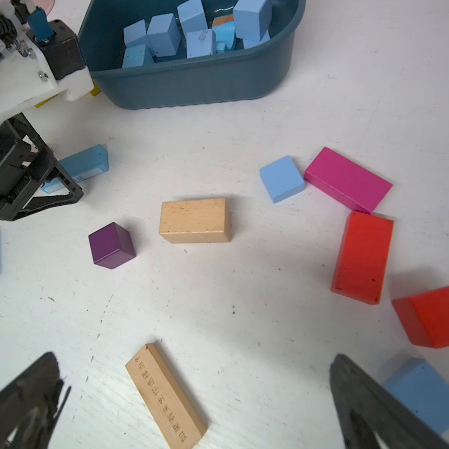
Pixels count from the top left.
Right or left — which way should the gripper go to back away from the red brick at (x=440, y=323)? Answer: Left.
Horizontally in the photo, is the path from the pink wooden brick at (x=345, y=180) to the red brick at (x=440, y=323) to the right or to the left? Answer: Right.
If only the light-blue cube at (x=415, y=385) can move, must it move right to line up with the gripper? Reply YES or NO. Answer: NO.
Should the gripper go down or up in the frame to widen its gap from the pink wooden brick at (x=345, y=180)? Answer: Down.
